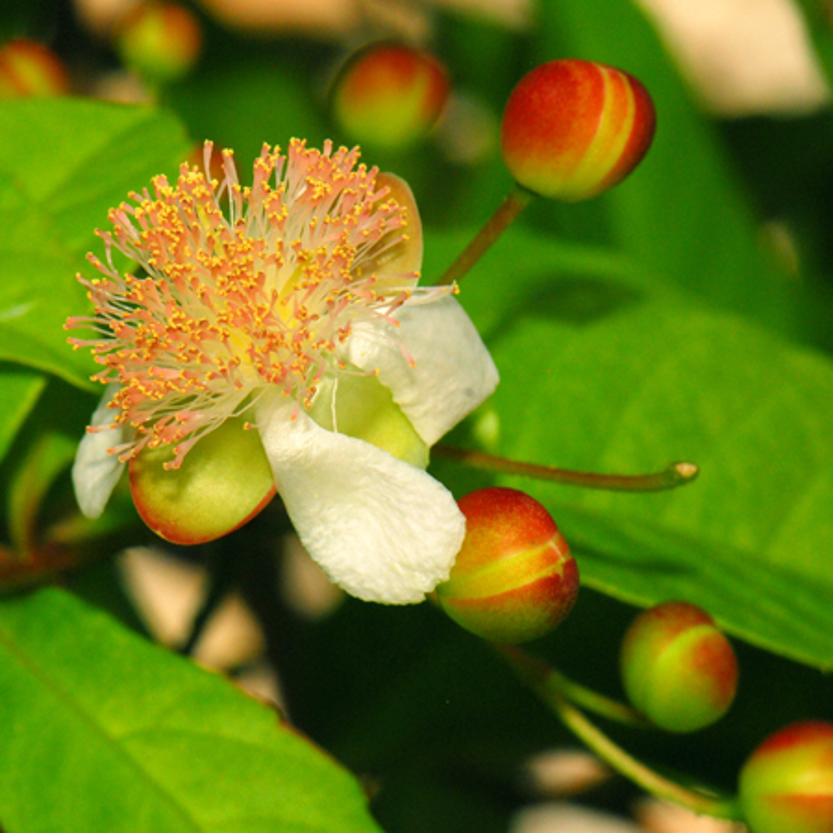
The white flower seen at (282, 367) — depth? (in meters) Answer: Around 0.117 m.
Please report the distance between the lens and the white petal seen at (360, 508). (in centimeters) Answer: I'd estimate 11.3 cm.
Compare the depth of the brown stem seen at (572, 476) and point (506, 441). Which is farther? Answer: My answer is point (506, 441).
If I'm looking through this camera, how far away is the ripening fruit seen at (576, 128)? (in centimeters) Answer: The ripening fruit seen at (576, 128) sits about 11.8 cm away.
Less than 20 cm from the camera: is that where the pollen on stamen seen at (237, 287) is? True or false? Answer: True
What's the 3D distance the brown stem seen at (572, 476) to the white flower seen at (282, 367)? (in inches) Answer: Looks like 0.9 in.
